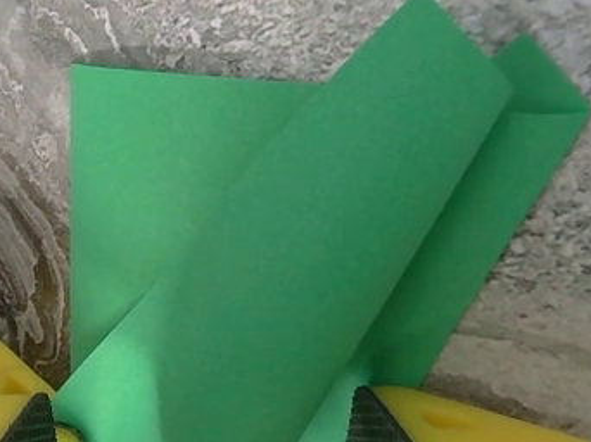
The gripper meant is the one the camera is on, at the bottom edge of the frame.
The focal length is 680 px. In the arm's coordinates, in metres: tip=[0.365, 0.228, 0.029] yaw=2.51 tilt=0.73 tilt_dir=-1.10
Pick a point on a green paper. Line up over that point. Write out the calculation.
Green paper: at (253, 216)
Where the gripper would land: (213, 415)
Offset right in the picture ≈ 0.007 m
Offset up in the picture ≈ 0.030 m
Picture right, in the arm's axes = (cos(yaw), sin(yaw)) = (cos(2.51), sin(2.51)) = (-0.807, 0.590)
Picture up, in the arm's axes = (-sin(yaw), cos(yaw)) = (-0.590, -0.807)
Move = offset right * picture right + offset up * picture up = 0.007 * (-0.807, 0.590) + 0.030 * (-0.590, -0.807) = (-0.023, -0.020) m
Target = tip + move = (0.365, 0.228) + (-0.023, -0.020) = (0.342, 0.208) m
Length of the move = sqrt((-0.023)^2 + (-0.020)^2) = 0.030 m
Lined up already (within 0.02 m)? 0.030 >= 0.02, so no
